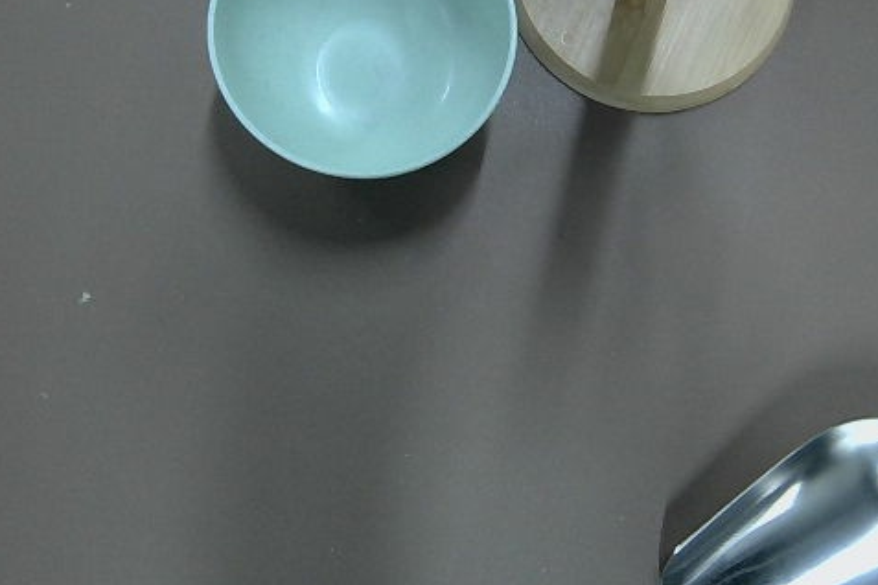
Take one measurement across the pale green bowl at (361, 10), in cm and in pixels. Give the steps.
Actual span: about 13.3 cm
Edge pixels: (208, 31), (516, 31)
Span in pixels = 516 - 208 = 308 px
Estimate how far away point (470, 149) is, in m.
0.423
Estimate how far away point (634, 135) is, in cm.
42.8
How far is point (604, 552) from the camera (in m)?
0.399
